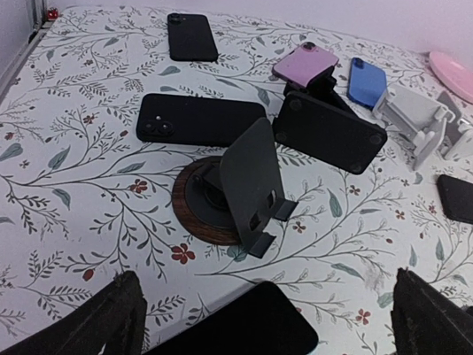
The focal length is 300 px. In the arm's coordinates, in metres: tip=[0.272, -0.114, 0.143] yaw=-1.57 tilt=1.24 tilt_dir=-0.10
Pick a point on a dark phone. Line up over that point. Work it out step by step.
Dark phone: pixel (470, 204)
Spot straight below the gripper: (218, 334)
Offset right in the image ≈ 0.326 m
Offset up in the image ≈ 0.150 m
Image right, in the arm's axes = (cos(yaw), sin(yaw)) = (cos(-1.57), sin(-1.57)) = (0.001, -1.000)
Image up, in the arm's axes = (-sin(yaw), cos(yaw)) = (1.000, 0.001)
Move = offset right × image right + offset up × image up = 0.326 × (0.001, -1.000) + 0.150 × (1.000, 0.001) = (0.150, -0.326) m
New position = tip + move = (0.272, -0.114) + (0.150, -0.326) = (0.422, -0.440) m
Distance to move = √(0.150² + (-0.326)²) = 0.359 m
Already lined up (within 0.02 m)? 0.359 ≥ 0.02, so no
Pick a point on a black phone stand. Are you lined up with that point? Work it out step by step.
Black phone stand: pixel (227, 196)
Spot straight below the gripper: (218, 334)
Offset right in the image ≈ -0.008 m, ignoring height (the point only appears right of the landing spot because of the viewpoint)
Offset up in the image ≈ 0.086 m
Image right, in the arm's axes = (cos(yaw), sin(yaw)) = (cos(-1.57), sin(-1.57)) = (0.001, -1.000)
Image up, in the arm's axes = (-sin(yaw), cos(yaw)) = (1.000, 0.001)
Move = offset right × image right + offset up × image up = -0.008 × (0.001, -1.000) + 0.086 × (1.000, 0.001) = (0.086, 0.008) m
New position = tip + move = (0.272, -0.114) + (0.086, 0.008) = (0.358, -0.106) m
Distance to move = √(0.086² + 0.008²) = 0.086 m
Lined up (within 0.02 m)? 0.086 ≥ 0.02, so no
